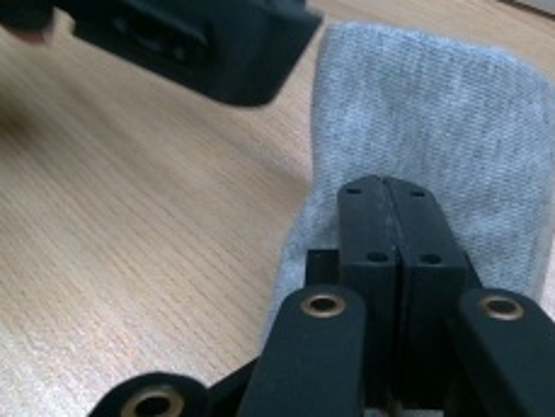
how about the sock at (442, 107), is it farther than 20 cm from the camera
nope
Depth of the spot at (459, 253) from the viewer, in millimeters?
71 mm
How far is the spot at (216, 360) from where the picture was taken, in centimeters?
12.2 cm
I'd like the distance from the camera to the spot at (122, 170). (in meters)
0.156 m
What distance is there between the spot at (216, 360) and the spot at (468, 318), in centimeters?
7.2 cm
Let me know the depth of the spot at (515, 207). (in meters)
0.088 m
